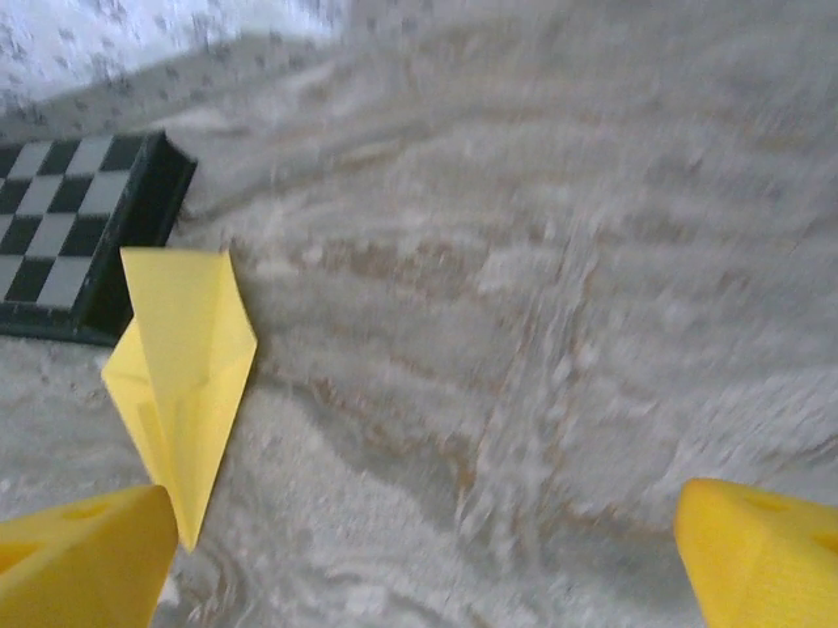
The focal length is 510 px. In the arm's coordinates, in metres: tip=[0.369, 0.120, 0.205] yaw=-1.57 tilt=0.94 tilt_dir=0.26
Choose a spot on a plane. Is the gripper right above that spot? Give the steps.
Plane: pixel (183, 380)
Going straight down, the gripper lands at: (551, 539)
Error right in the picture ≈ -0.224 m
Error up in the picture ≈ 0.102 m
Picture right, in the arm's axes = (cos(yaw), sin(yaw)) = (cos(-1.57), sin(-1.57)) = (0.001, -1.000)
Picture up, in the arm's axes = (-sin(yaw), cos(yaw)) = (1.000, 0.001)
Move = error right × picture right + error up × picture up = -0.224 × (0.001, -1.000) + 0.102 × (1.000, 0.001) = (0.102, 0.224) m
Target = tip + move = (0.369, 0.120) + (0.102, 0.224) = (0.471, 0.344) m
Length of the move = √(0.102² + 0.224²) = 0.246 m
Lined up (within 0.02 m)? 0.246 ≥ 0.02, so no
